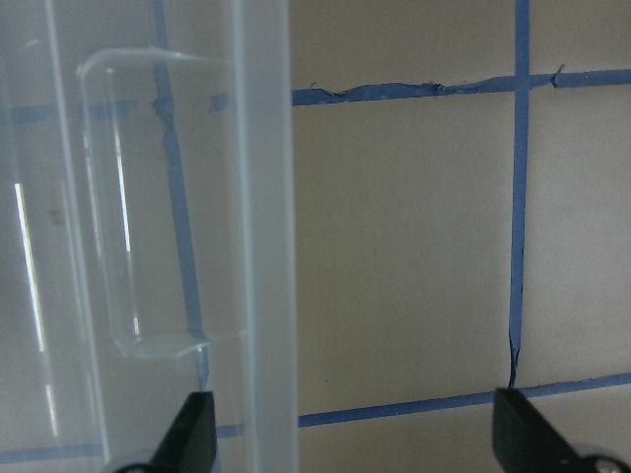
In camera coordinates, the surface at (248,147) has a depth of 30 cm.
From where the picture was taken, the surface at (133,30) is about 28 cm away.
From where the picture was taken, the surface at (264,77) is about 30 cm away.
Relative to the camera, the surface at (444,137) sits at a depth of 32 cm.
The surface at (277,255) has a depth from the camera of 32 cm.
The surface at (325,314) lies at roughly 34 cm from the camera.
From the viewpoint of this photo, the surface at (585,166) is 33 cm away.
